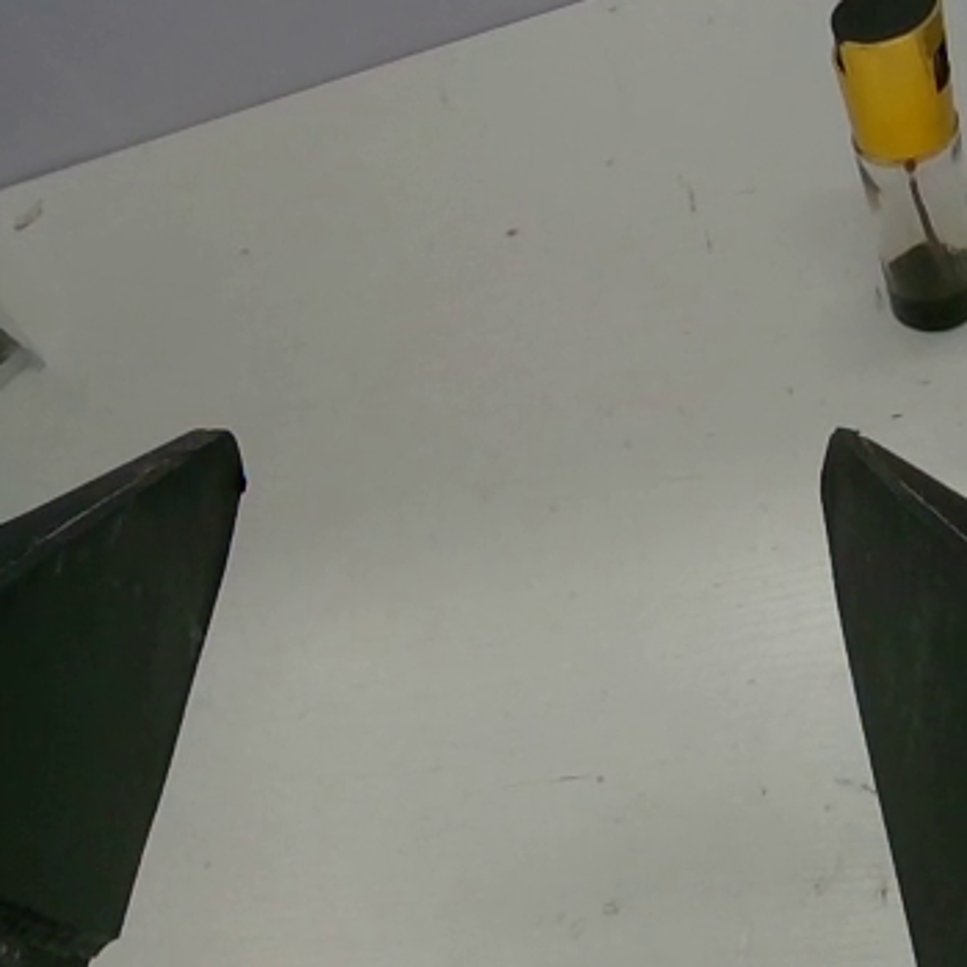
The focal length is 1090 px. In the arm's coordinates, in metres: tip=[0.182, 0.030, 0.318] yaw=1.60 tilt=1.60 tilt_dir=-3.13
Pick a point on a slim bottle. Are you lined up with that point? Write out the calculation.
Slim bottle: pixel (893, 70)
Spot straight below the gripper: (886, 940)
Gap right in the picture ≈ 0.074 m
Gap up in the picture ≈ 0.245 m
Picture right, in the arm's axes = (cos(yaw), sin(yaw)) = (cos(1.60), sin(1.60)) = (-0.029, 1.000)
Picture up, in the arm's axes = (-sin(yaw), cos(yaw)) = (-1.000, -0.029)
Move = gap right · picture right + gap up · picture up = 0.074 · (-0.029, 1.000) + 0.245 · (-1.000, -0.029) = (-0.247, 0.067) m
Goal = tip + move = (0.182, 0.030) + (-0.247, 0.067) = (-0.065, 0.097) m
Distance to move = √((-0.247)² + 0.067²) = 0.256 m
Lined up (within 0.02 m)? 0.256 ≥ 0.02, so no
